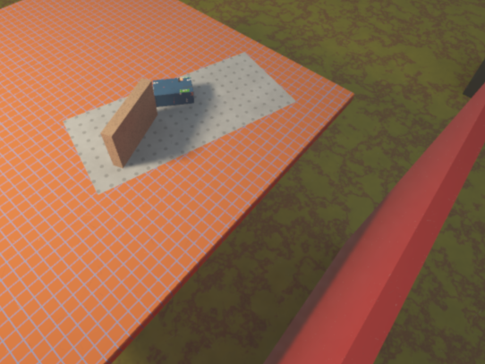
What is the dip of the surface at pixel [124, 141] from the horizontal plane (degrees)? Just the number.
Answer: 90
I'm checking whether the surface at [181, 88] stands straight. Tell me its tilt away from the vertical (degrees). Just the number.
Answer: 88
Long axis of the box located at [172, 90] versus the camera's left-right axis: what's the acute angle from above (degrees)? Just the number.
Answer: 13
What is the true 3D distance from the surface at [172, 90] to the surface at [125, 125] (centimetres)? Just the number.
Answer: 16.5
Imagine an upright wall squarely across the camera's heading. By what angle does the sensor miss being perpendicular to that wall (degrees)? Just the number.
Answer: 32
